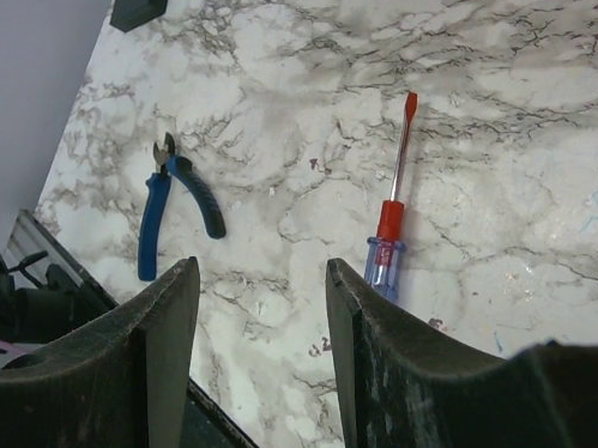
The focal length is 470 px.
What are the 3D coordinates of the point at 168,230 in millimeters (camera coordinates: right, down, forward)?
(-133, 7, 474)

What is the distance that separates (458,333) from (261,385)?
0.514 feet

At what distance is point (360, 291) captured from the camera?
0.367 feet

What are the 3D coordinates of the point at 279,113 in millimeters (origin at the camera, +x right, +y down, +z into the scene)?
(-17, -96, 402)

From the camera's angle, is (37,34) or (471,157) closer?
(471,157)

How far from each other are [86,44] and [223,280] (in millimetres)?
552

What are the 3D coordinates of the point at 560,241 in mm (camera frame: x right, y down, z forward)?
(135, 9, 248)

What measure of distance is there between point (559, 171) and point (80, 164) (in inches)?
23.41

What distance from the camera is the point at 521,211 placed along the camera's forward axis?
0.860 ft

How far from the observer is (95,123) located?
63.8 centimetres

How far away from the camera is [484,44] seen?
295 millimetres

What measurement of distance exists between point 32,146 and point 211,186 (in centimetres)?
45.9

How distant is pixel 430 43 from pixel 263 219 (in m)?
0.183

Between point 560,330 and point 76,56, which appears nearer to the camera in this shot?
point 560,330

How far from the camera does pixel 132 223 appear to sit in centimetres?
52.3

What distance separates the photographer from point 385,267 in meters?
0.291

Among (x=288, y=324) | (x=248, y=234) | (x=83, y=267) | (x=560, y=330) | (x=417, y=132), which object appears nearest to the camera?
(x=560, y=330)

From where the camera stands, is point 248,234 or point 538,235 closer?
point 538,235

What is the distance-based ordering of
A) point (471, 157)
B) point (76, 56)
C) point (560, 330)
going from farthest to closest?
point (76, 56) > point (471, 157) > point (560, 330)

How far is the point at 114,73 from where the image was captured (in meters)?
0.634

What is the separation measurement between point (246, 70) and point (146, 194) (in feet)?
0.588

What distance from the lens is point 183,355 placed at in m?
0.124

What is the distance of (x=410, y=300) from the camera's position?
294mm
